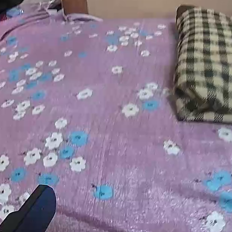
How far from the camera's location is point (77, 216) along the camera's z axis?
0.665 feet

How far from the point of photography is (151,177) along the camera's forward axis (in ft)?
0.75

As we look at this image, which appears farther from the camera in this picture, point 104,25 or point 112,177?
point 104,25

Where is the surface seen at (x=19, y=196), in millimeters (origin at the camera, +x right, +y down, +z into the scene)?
(-108, 86, 225)

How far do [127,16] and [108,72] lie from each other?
38.1 centimetres

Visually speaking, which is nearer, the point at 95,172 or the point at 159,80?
the point at 95,172

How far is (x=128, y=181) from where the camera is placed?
228 mm

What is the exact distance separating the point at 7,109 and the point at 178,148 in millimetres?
280

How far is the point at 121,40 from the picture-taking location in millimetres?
518

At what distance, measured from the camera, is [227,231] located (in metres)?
0.17

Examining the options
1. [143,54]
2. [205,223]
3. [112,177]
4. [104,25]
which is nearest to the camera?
[205,223]

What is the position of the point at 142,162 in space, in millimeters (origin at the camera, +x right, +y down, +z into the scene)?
(28, 51, 245)

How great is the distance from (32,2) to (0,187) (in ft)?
2.46

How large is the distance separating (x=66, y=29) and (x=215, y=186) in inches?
23.18

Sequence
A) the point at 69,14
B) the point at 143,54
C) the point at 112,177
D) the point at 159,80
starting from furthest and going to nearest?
the point at 69,14 → the point at 143,54 → the point at 159,80 → the point at 112,177

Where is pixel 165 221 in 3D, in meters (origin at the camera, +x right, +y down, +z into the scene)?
(0.042, 0.095, 0.188)

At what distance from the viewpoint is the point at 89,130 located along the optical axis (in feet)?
0.97

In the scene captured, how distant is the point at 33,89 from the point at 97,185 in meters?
0.24

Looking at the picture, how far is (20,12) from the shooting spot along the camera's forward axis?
714mm

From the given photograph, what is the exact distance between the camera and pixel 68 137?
11.36 inches

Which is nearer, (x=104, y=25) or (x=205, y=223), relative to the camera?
(x=205, y=223)

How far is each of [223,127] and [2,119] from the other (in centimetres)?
32.9

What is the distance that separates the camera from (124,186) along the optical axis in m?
0.22
